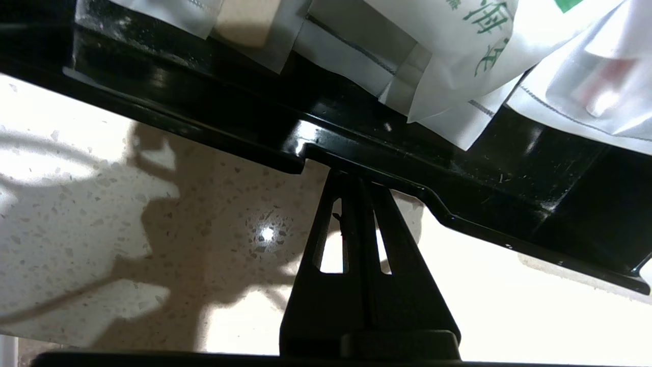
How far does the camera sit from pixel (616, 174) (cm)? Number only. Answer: 13
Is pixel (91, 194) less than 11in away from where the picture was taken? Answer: Yes.
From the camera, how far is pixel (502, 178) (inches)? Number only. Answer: 6
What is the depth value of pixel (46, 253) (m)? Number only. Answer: 0.15
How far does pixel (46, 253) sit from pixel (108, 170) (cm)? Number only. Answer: 6
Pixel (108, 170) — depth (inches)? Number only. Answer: 5
